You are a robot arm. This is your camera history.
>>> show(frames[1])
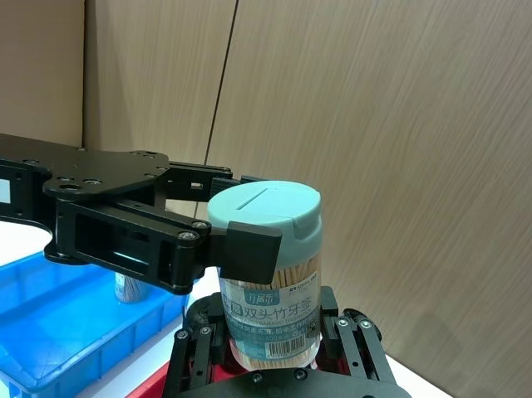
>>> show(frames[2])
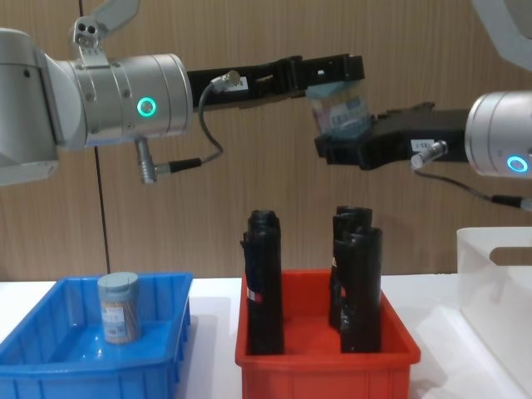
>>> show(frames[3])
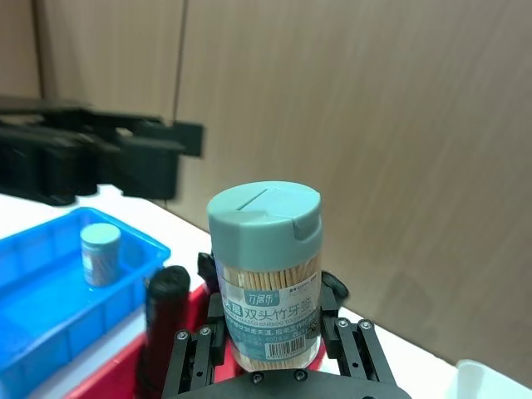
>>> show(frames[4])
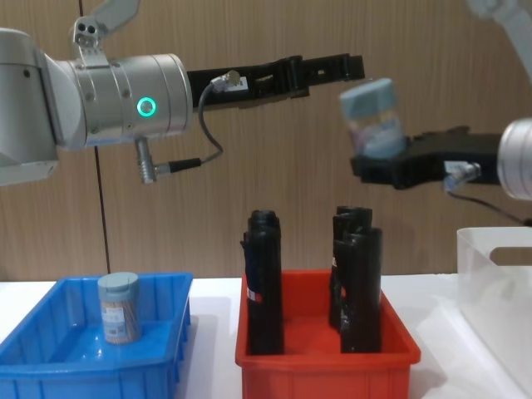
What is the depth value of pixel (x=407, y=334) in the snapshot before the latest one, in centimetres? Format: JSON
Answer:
{"estimate_cm": 51.8}
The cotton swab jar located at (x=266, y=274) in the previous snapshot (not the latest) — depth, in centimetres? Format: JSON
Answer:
{"estimate_cm": 11.5}
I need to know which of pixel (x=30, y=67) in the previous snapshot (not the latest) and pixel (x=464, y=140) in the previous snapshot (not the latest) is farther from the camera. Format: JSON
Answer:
{"estimate": "pixel (x=30, y=67) in the previous snapshot (not the latest)"}
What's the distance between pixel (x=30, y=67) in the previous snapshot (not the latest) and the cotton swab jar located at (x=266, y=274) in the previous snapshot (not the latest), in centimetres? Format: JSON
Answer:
{"estimate_cm": 85.3}
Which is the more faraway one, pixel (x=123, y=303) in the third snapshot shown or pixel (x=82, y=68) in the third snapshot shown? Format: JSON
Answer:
{"estimate": "pixel (x=82, y=68) in the third snapshot shown"}
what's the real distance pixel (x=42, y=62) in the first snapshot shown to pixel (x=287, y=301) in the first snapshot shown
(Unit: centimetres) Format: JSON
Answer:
{"estimate_cm": 80.0}
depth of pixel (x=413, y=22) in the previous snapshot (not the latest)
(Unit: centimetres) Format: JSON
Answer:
{"estimate_cm": 38.2}
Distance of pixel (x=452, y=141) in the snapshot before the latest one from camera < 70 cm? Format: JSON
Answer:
{"estimate": true}
